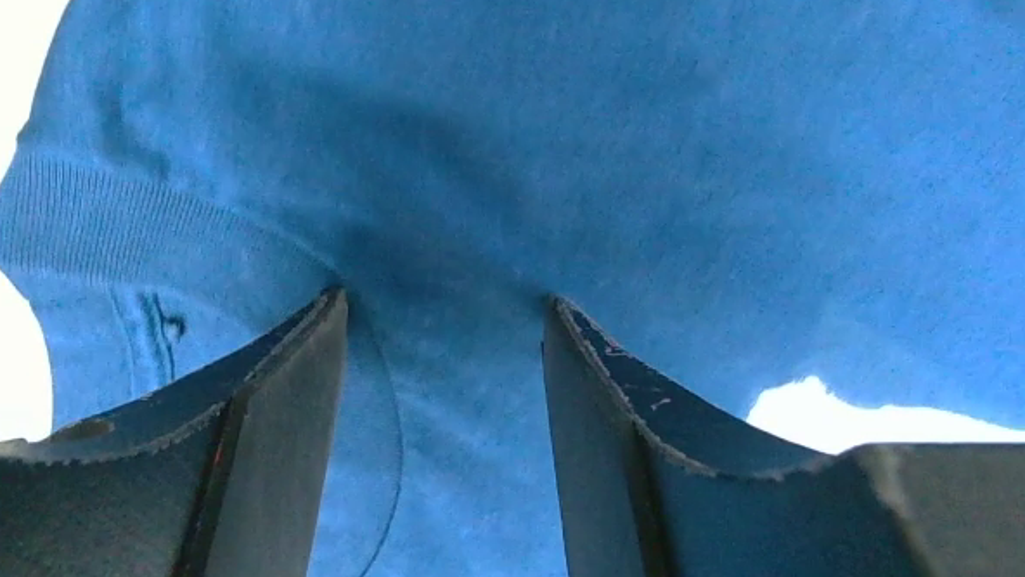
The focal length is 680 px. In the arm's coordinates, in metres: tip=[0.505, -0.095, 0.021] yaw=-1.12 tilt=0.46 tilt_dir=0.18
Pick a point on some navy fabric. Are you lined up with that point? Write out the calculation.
Navy fabric: pixel (677, 71)
Spot straight below the gripper: (443, 308)
Gap right in the picture ~ 0.045 m
Gap up in the picture ~ 0.052 m
Picture right, in the arm's axes = (cos(yaw), sin(yaw)) = (cos(-1.12), sin(-1.12)) = (0.436, -0.900)
Picture up, in the arm's axes = (-sin(yaw), cos(yaw)) = (0.900, 0.436)
Move = gap right * picture right + gap up * picture up = 0.045 * (0.436, -0.900) + 0.052 * (0.900, 0.436) = (0.066, -0.018) m
Goal = tip + move = (0.505, -0.095) + (0.066, -0.018) = (0.571, -0.113) m
Distance to move = sqrt(0.066**2 + (-0.018)**2) = 0.068 m
Lined up (within 0.02 m)? 0.068 >= 0.02, so no
